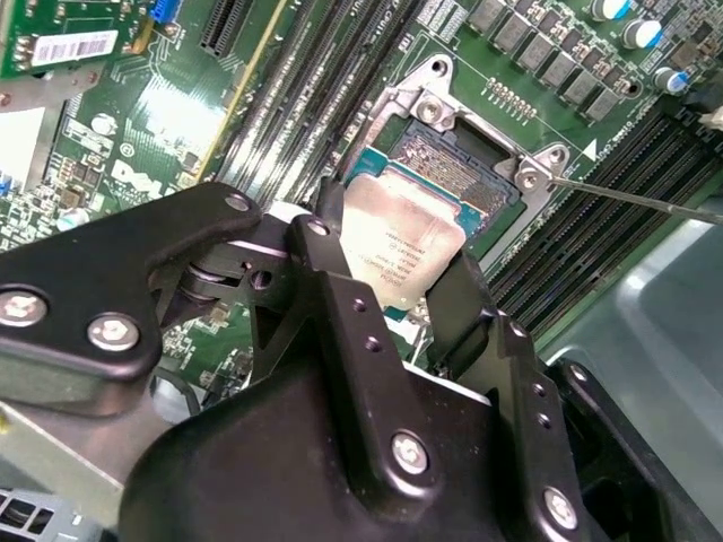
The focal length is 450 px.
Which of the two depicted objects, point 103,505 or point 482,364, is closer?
point 103,505

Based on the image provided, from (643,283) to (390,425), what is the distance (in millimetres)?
171

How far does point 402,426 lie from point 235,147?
0.133 metres

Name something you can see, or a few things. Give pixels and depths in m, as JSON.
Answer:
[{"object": "cpu", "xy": [401, 242], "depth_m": 0.146}]

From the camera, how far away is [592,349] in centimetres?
19.3

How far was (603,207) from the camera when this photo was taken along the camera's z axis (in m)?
0.177

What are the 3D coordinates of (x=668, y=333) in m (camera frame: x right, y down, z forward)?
(0.116, 0.024, 0.167)

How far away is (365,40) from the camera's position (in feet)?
0.489

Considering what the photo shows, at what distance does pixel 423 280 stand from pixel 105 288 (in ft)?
0.350

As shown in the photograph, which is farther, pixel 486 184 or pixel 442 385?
pixel 486 184

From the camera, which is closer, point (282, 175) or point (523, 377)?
point (523, 377)

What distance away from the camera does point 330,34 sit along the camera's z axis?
0.486ft

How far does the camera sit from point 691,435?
142mm

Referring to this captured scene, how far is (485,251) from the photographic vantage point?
18.8 cm

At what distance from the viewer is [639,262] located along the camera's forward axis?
190 millimetres

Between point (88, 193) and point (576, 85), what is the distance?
0.188 m

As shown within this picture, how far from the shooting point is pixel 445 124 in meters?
0.161

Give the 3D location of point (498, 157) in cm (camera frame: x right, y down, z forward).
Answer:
(5.2, -4.2, 16.9)
